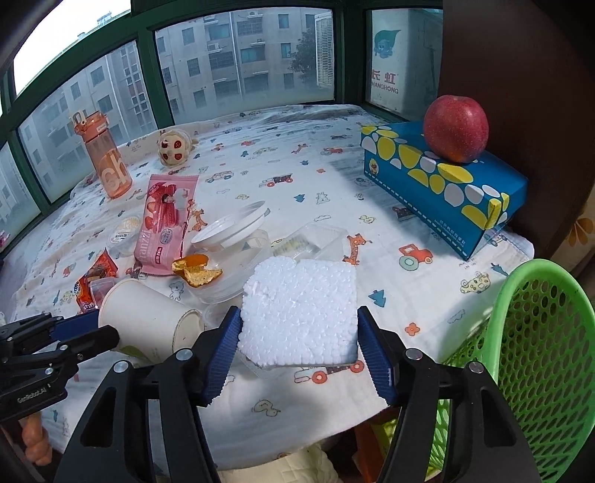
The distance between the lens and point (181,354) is 73 millimeters.
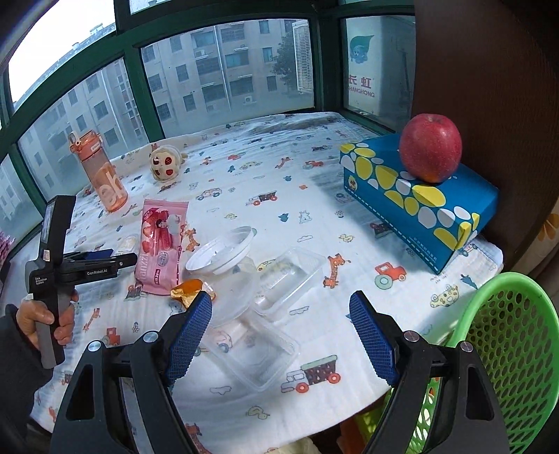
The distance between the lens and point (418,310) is 191 millimeters.
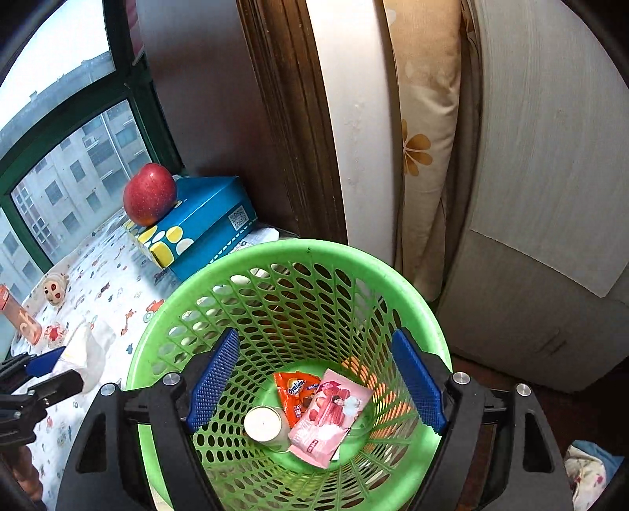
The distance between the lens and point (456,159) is 490 millimeters.
